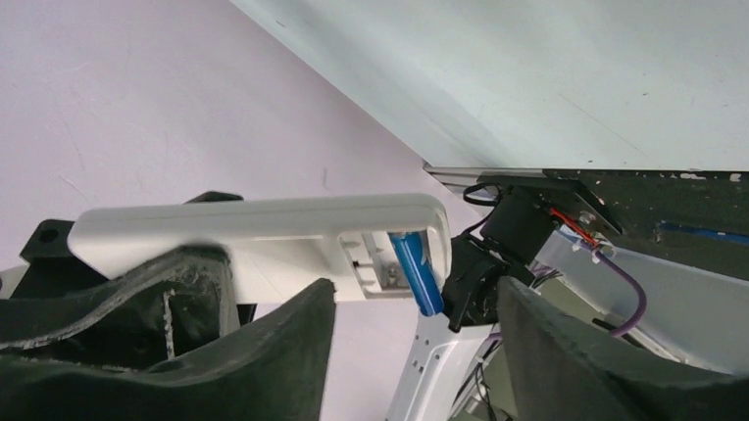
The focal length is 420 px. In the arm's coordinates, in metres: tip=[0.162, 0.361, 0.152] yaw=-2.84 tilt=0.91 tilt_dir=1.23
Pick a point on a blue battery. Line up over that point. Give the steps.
Blue battery: pixel (408, 245)
Where the gripper would land: (424, 275)
Offset right in the image ≈ -0.011 m
Offset up in the image ≈ 0.010 m
Image right, in the arm's axes = (cos(yaw), sin(yaw)) = (cos(-2.84), sin(-2.84)) = (-0.955, -0.297)
Image up, in the arm's axes = (-sin(yaw), cos(yaw)) = (0.297, -0.955)
Move = offset right × image right + offset up × image up = -0.011 × (-0.955, -0.297) + 0.010 × (0.297, -0.955) = (0.013, -0.006) m
Goal = tip + move = (0.162, 0.361) + (0.013, -0.006) = (0.175, 0.355) m
Distance to move = √(0.013² + (-0.006)²) = 0.014 m
Lined up before the move (within 0.02 m)? 0.014 < 0.02, so yes
